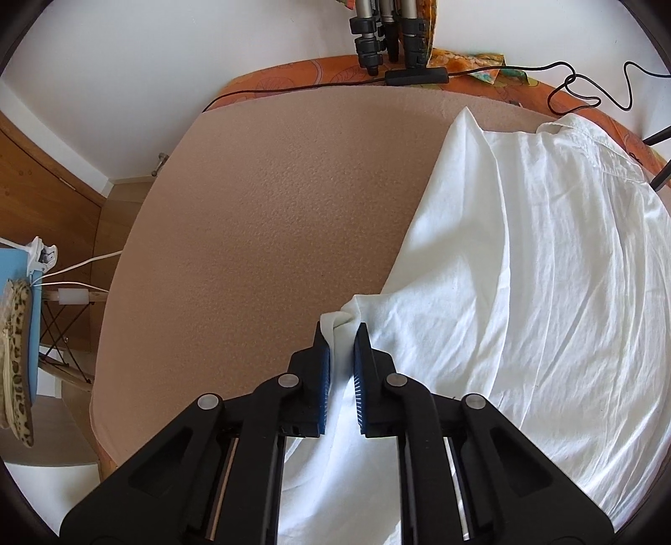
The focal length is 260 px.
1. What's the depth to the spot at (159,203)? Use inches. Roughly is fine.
10 in
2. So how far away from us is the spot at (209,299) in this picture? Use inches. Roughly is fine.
8 in
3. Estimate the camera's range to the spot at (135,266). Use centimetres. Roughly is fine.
24 cm
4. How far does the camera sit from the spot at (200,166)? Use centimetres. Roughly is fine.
26 cm
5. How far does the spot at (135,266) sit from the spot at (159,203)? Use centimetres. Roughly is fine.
8 cm
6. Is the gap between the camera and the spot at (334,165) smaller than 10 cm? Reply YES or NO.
NO
